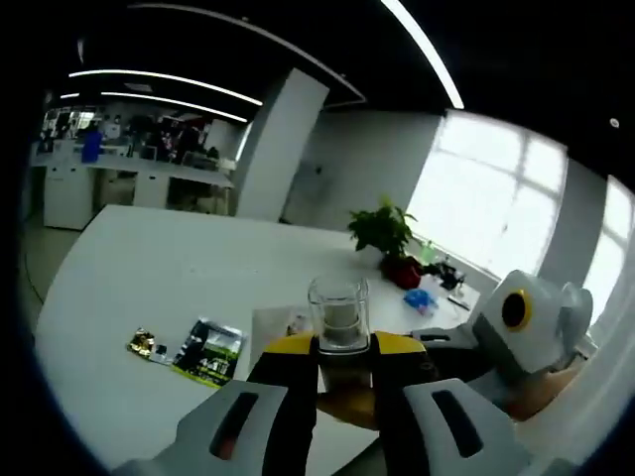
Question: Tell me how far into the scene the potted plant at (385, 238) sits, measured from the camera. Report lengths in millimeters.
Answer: Approx. 977 mm

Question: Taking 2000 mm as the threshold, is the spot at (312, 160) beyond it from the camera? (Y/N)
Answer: Y

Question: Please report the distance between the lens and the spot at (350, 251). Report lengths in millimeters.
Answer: Approx. 1287 mm

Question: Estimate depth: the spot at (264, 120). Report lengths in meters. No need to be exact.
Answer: Approx. 2.27 m

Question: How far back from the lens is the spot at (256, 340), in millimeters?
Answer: Approx. 238 mm

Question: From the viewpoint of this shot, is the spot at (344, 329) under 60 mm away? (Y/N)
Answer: N

